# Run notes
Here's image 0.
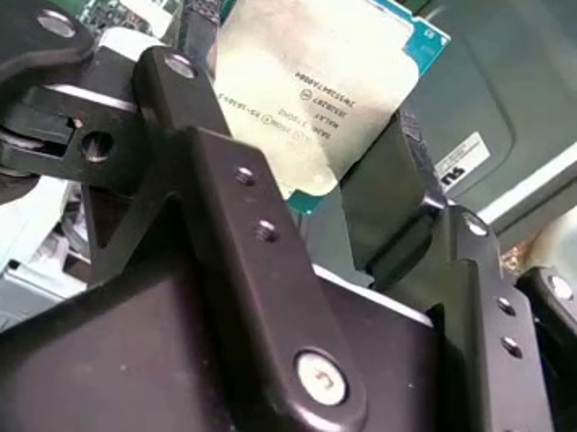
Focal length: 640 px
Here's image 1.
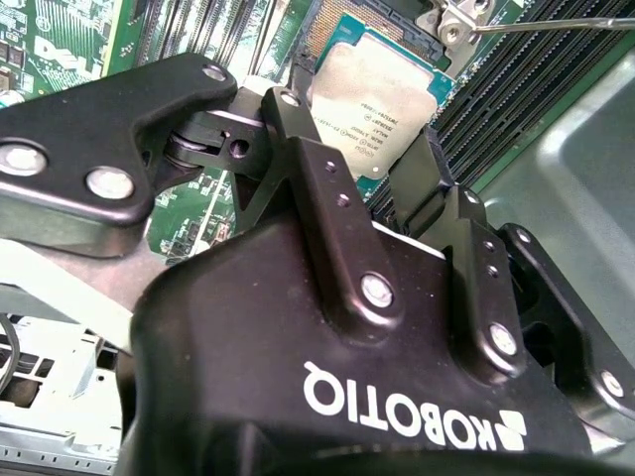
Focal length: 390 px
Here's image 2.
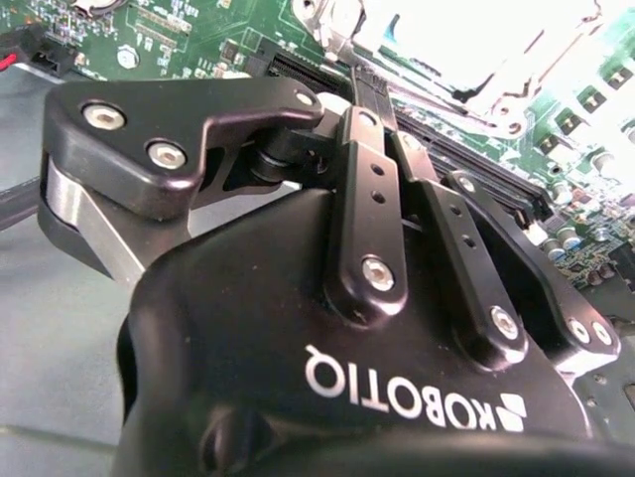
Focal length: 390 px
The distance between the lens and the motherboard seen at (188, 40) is 0.138 m.
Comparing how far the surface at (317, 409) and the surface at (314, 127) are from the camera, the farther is the surface at (314, 127).
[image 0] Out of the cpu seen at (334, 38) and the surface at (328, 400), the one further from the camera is the cpu seen at (334, 38).
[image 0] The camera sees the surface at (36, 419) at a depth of 0.057 m.
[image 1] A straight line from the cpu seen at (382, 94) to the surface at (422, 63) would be 0.019 m long.
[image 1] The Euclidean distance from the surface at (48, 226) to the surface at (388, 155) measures 0.129 m.
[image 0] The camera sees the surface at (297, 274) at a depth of 0.083 m.
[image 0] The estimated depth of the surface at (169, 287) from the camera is 0.080 m.
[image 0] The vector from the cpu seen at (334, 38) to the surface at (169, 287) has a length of 0.094 m.
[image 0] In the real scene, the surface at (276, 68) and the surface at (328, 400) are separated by 0.107 m, point to point.
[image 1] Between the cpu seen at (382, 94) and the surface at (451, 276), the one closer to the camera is the surface at (451, 276).
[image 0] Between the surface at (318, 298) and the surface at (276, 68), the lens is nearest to the surface at (318, 298).
